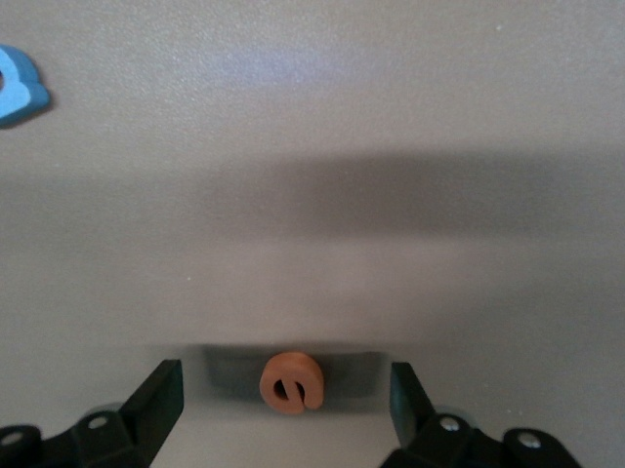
closer one (the surface at (471, 443), the surface at (497, 75)) ... surface at (471, 443)
depth to the surface at (162, 117) (cm) ... 13.5
the surface at (418, 319) camera range (cm) ... 15.0
the surface at (435, 136) distance from viewpoint (cm) ... 13.1
the surface at (71, 129) camera distance (cm) ... 13.9
the surface at (471, 443) to the surface at (445, 232) straight line (cm) ... 6.9
the surface at (418, 319) → the surface at (435, 136) length (cm) ... 7.0
the surface at (445, 232) camera depth (cm) ... 14.0
